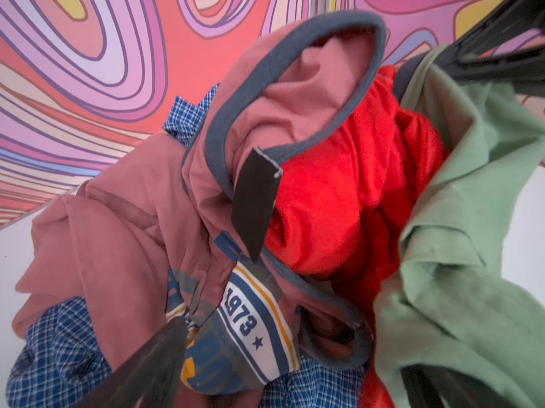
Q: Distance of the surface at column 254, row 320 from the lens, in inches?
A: 5.9 in
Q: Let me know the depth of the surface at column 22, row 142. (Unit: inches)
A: 13.5 in
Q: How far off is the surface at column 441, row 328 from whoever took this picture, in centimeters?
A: 6.9 cm
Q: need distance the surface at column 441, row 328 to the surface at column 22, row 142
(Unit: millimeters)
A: 497 mm
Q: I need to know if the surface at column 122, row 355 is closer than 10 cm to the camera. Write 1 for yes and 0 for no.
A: 0
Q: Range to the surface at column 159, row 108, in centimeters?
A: 43.1 cm
